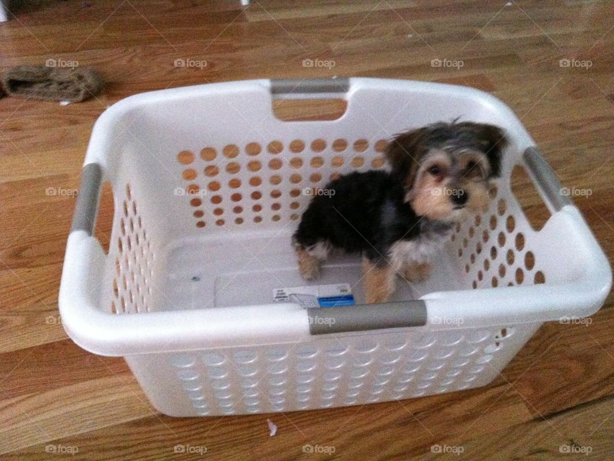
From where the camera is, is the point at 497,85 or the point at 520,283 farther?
the point at 497,85

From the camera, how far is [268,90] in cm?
107

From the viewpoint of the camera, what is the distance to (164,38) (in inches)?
76.5

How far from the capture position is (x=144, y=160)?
1.11m

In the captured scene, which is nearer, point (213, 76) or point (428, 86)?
point (428, 86)

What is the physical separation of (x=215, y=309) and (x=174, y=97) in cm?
54

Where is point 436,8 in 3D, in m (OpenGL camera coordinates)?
(0.56, 0.95, -2.21)

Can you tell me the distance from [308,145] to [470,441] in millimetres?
714

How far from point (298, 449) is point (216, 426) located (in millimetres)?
170

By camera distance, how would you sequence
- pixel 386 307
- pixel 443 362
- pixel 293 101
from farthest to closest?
pixel 293 101 → pixel 443 362 → pixel 386 307

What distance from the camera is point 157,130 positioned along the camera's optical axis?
1.09m

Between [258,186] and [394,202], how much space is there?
0.36 meters

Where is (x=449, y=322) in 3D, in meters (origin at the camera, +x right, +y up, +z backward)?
(0.20, -0.13, -0.71)

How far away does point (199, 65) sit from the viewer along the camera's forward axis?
1837 millimetres

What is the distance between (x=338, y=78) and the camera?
3.54ft

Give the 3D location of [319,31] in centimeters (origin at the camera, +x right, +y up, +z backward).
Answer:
(5, 78, -203)

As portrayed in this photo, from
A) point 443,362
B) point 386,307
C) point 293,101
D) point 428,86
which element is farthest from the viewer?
point 293,101

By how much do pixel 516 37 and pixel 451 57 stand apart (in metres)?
0.35

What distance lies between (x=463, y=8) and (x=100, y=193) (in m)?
1.94

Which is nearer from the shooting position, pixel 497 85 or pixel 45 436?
pixel 45 436

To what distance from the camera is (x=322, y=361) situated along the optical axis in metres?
0.85

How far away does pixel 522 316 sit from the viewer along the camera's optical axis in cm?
73

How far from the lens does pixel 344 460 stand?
3.29ft
